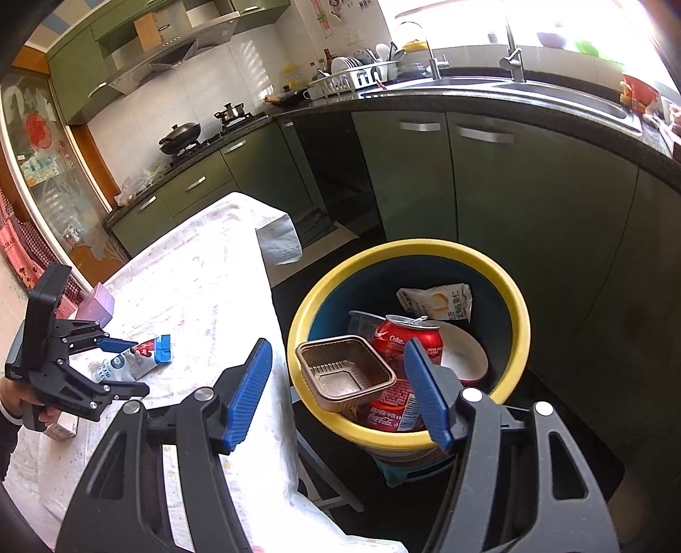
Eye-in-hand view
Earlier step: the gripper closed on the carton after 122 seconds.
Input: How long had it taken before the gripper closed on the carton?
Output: It had taken 122 seconds.
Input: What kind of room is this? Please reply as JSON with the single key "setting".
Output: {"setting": "kitchen"}
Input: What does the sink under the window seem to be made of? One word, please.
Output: Metal
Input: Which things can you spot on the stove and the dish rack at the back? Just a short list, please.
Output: Pots, a pan, plates
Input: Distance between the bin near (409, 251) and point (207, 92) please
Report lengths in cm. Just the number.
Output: 206.6
